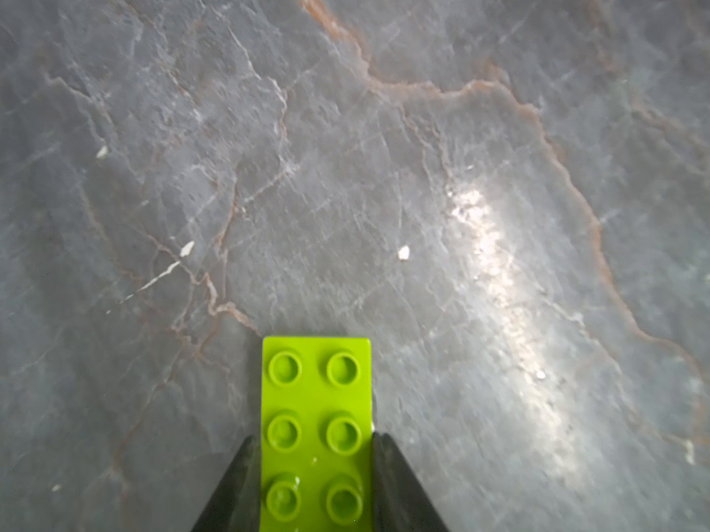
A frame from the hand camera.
### Find the real distance, not the image one, between pixel (644, 474) and the long lime green lego brick seen at (316, 415). (in millimetres) Leave out the unit.
108

### Is the long lime green lego brick seen at (316, 415) more distant from the camera than 200 mm?
no

### How far away from the viewer does pixel (134, 353) sit, in millimetres? Leave out the unit.
106

### Which one is closer to the lens, pixel (56, 156) or pixel (295, 491), in this image?
pixel (295, 491)

